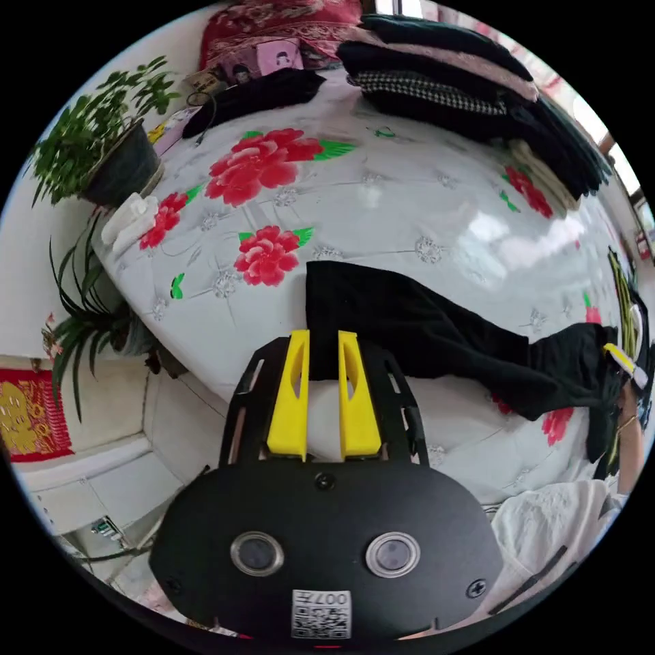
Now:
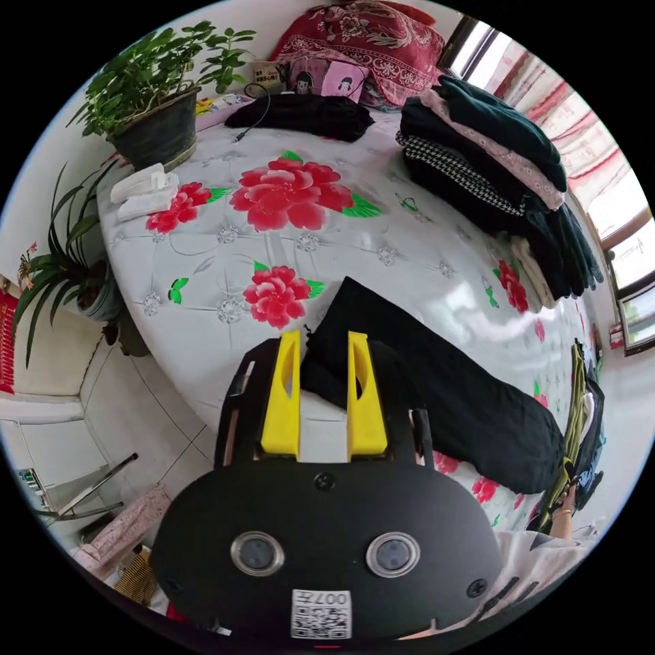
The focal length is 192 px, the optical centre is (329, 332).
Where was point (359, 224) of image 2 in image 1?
[335, 163]
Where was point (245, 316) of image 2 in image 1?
[239, 285]
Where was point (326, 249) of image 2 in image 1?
[306, 196]
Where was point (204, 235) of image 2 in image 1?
[189, 232]
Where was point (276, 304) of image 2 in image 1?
[268, 263]
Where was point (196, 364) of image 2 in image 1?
[206, 346]
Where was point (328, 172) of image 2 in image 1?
[290, 133]
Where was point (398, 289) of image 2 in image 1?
[396, 211]
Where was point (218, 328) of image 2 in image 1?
[218, 305]
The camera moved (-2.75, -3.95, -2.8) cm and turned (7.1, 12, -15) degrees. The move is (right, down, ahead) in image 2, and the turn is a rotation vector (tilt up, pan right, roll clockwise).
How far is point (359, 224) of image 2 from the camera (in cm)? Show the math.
In image 1: (335, 163)
Lens distortion: too large to triangulate
Estimated depth: about 26.9 cm
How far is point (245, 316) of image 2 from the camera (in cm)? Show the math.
In image 1: (239, 285)
Lens distortion: too large to triangulate
Estimated depth: about 20.6 cm
